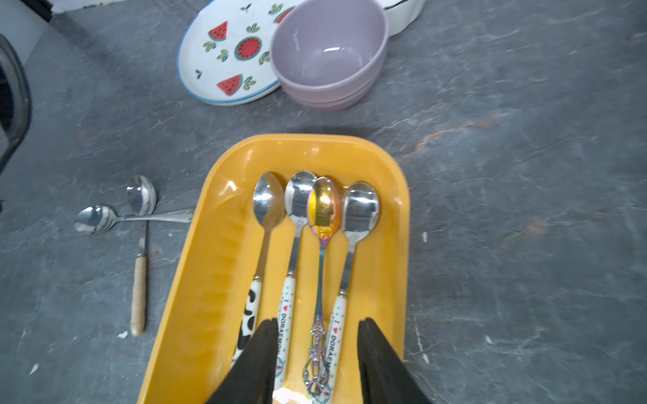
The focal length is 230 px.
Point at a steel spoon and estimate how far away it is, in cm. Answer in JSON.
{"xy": [268, 191], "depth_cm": 22.6}
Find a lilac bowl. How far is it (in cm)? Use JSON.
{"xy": [329, 39], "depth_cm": 25.2}
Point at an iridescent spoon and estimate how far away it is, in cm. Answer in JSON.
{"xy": [324, 213], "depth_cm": 21.0}
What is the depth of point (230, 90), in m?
0.301
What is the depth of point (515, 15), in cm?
25.0
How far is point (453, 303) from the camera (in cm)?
18.5
